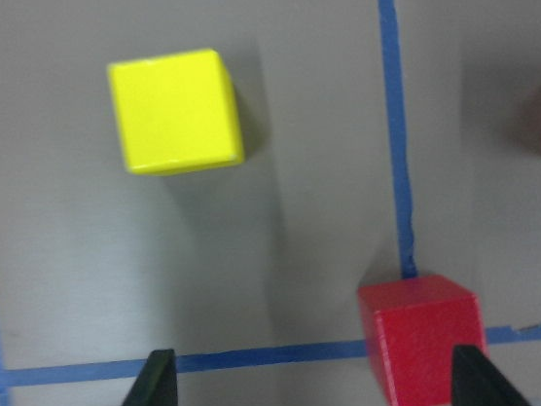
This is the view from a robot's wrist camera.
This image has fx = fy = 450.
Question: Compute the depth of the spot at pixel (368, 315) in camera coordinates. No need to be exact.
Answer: Somewhere near 228 millimetres.

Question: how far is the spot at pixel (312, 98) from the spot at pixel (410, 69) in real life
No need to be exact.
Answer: roughly 56 millimetres

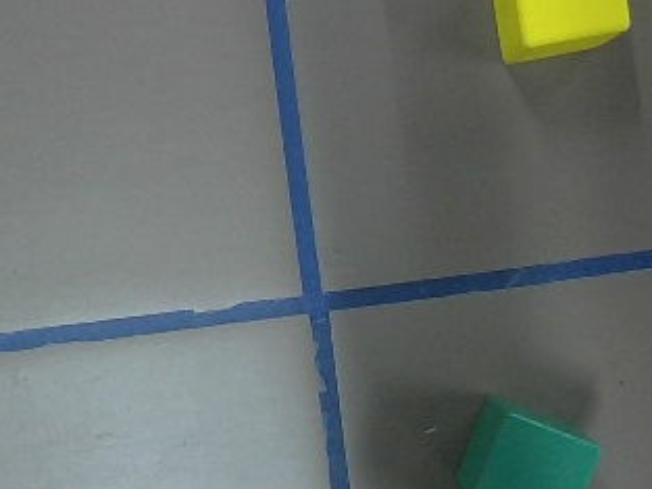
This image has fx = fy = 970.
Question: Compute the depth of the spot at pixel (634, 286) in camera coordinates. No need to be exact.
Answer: Somewhere near 501 millimetres.

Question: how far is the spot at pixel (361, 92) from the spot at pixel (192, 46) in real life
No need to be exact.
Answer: roughly 87 millimetres

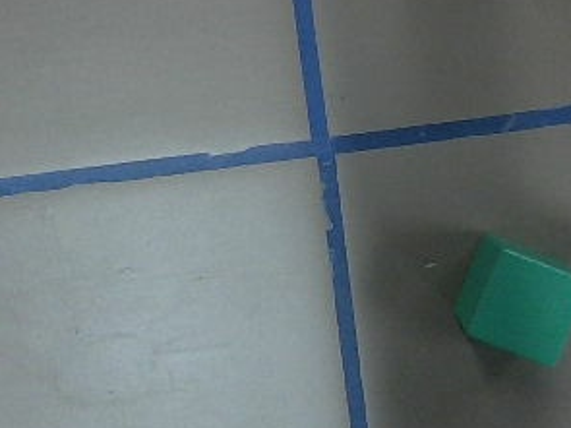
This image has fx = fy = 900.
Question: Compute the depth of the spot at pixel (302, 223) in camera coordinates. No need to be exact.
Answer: Somewhere near 500 millimetres.

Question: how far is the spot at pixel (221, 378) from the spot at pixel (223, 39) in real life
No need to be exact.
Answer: roughly 190 millimetres

